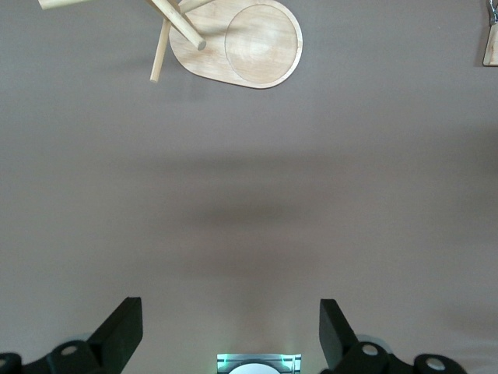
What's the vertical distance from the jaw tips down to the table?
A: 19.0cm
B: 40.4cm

B: 40.4cm

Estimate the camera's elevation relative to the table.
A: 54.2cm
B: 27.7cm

A: 54.2cm

